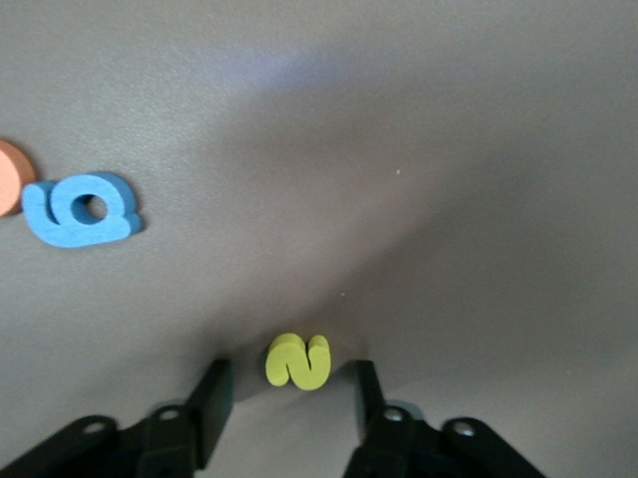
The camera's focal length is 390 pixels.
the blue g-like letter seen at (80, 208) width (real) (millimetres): 24
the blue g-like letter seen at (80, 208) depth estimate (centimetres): 13.2
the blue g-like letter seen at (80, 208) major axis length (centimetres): 3.6
